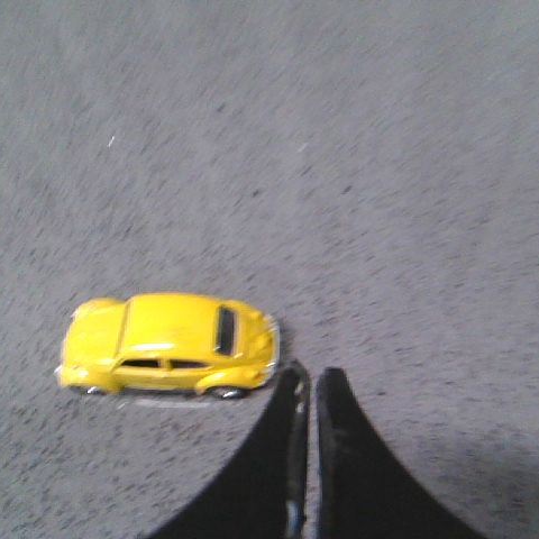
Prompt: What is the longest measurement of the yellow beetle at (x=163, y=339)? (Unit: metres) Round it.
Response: Around 0.11 metres, longest side.

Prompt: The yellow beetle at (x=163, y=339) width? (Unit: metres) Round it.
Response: Looks like 0.05 metres.

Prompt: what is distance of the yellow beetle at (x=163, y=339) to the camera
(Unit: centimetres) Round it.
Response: Its depth is about 26 centimetres.

